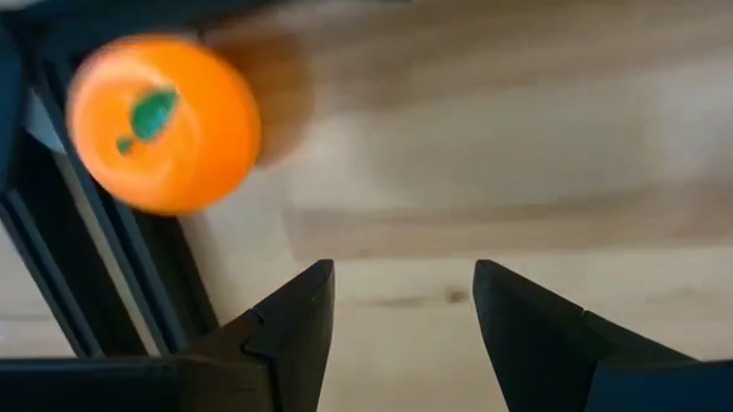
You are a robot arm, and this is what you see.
**Question:** Work out how far point 503,282 is from the camera's viewpoint.
A: 3.5 in B: 2.0 in C: 5.8 in D: 9.9 in
**Answer:** A

**Question:** How far back from the lens is point 17,22?
A: 29.5 in B: 5.2 in C: 9.3 in D: 16.5 in
**Answer:** B

**Question:** In this picture, how far from the camera is point 208,27?
A: 9.8 in B: 5.3 in C: 18.0 in
**Answer:** B

**Question:** Any idea how far the orange toy fruit near 165,124 is from point 17,22?
A: 3.1 in B: 5.5 in C: 9.7 in
**Answer:** A

**Question:** What's the camera depth reading for point 492,309?
A: 3.6 in B: 1.9 in
**Answer:** A

**Question:** How far is the orange toy fruit near 165,124 from where the picture was taken?
A: 15.8 in B: 8.1 in C: 4.1 in D: 2.1 in
**Answer:** C

**Question:** Who's closer to the camera, point 125,59 or point 487,148?
A: point 487,148 B: point 125,59
**Answer:** B

